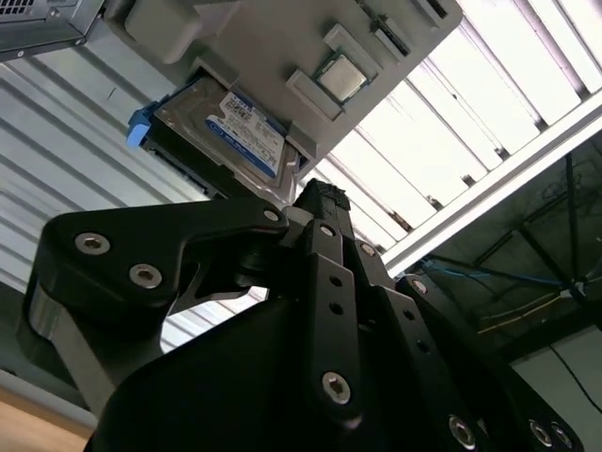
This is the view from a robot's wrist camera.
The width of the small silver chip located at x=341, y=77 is 34 millimeters.
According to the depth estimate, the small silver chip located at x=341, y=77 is 318 millimeters from the camera.
